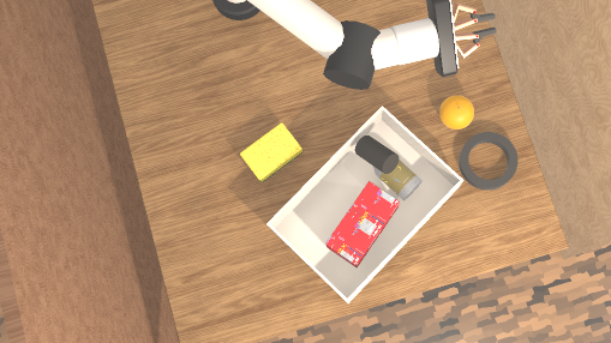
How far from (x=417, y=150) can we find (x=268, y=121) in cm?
29.0

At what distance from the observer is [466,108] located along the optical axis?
1410 mm

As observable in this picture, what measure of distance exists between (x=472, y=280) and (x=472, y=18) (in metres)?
1.16

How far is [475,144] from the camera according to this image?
4.705ft

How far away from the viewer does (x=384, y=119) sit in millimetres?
1451

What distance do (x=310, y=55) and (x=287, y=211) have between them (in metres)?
0.32

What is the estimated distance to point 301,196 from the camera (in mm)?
1417

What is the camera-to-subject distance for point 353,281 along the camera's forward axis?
4.651ft

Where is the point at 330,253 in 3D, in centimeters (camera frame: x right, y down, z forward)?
(4.7, 15.3, 143.1)

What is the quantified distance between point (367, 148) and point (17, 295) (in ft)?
2.14

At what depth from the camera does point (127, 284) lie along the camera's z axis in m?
1.44

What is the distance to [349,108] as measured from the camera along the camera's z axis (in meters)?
1.49

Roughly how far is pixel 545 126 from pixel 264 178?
3.165 feet

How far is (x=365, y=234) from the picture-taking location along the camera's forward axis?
53.51 inches

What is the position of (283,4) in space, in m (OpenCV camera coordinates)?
(-0.035, -0.273, 1.274)

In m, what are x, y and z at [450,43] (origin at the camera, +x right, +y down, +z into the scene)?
(0.243, -0.214, 1.292)

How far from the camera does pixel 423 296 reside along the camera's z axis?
2.28 meters
